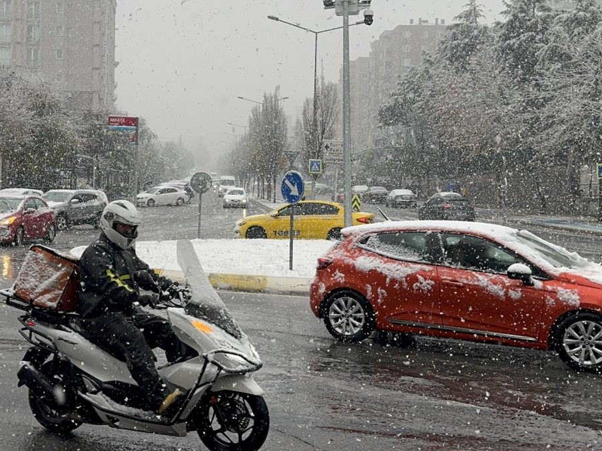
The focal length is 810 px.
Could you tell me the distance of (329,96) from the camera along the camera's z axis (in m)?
55.7

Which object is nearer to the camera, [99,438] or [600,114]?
[99,438]

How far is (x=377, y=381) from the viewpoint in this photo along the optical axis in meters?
7.28

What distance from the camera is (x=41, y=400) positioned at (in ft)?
18.4

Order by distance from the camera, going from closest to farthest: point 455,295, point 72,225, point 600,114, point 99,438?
point 99,438 → point 455,295 → point 72,225 → point 600,114

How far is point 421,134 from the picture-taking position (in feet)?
239

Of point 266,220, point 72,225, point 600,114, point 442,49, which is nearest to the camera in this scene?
point 266,220

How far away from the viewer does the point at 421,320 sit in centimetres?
866

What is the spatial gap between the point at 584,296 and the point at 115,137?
232ft

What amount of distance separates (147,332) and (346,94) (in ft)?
51.8

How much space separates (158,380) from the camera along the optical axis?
4.95 meters

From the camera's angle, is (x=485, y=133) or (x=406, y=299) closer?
(x=406, y=299)

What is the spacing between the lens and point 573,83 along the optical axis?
4669 cm

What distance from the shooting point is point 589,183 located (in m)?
46.7

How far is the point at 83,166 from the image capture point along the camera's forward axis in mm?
74772

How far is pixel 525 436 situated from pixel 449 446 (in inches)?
24.9

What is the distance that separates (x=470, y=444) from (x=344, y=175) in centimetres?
1578

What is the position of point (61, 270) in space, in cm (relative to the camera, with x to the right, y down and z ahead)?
(-156, 29, 534)

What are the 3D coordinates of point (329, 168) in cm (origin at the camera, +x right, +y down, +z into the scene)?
(147, -288, 4080)

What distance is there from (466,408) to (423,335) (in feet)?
8.13

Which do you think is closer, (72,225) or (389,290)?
(389,290)

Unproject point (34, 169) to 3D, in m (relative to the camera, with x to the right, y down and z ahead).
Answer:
(-17.36, -3.67, 53.48)

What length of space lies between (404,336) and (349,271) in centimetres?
104
